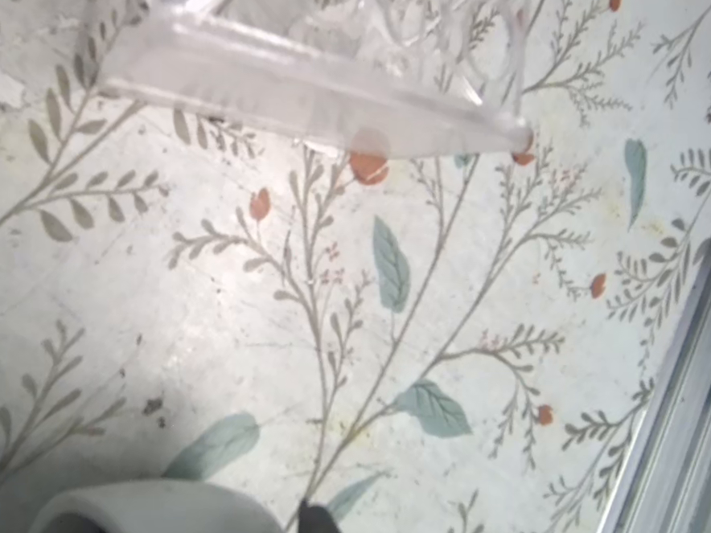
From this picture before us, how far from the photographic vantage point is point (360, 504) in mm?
146

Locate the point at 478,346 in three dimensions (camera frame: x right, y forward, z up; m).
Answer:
(0.032, 0.169, -0.020)

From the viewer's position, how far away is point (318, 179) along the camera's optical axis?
128 millimetres

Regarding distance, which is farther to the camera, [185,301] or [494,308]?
[494,308]

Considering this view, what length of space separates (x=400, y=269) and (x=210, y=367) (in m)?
0.057

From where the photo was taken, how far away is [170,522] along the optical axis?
8.0 centimetres

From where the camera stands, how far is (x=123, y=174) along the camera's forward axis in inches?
3.84

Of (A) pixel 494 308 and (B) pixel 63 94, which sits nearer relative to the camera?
(B) pixel 63 94

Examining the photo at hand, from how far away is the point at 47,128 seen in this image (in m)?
0.087

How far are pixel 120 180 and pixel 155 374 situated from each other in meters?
0.038

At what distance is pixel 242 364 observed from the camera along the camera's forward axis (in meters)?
0.119

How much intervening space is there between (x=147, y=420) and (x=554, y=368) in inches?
5.25

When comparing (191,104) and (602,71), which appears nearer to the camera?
(191,104)

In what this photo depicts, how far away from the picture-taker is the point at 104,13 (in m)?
0.092

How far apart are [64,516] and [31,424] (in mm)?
18

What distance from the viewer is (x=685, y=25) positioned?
8.87 inches

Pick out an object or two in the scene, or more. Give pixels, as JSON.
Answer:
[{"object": "small white cup", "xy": [158, 505]}]

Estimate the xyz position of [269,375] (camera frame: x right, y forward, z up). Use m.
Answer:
(-0.020, 0.124, -0.023)
